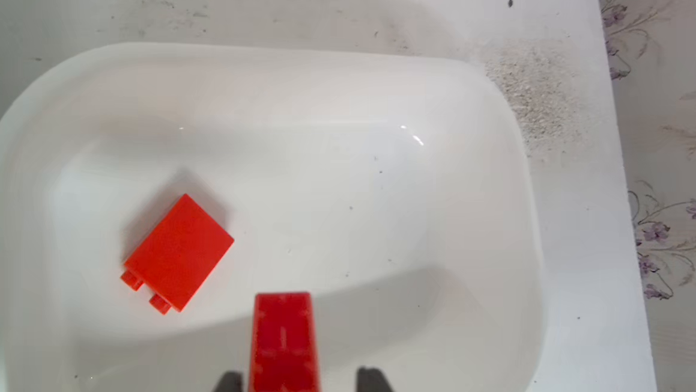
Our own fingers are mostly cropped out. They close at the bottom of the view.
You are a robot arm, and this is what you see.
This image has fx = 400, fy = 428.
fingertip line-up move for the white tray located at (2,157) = Left by 0.086 m, up by 0.038 m
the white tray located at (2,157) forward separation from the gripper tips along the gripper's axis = 0.041 m
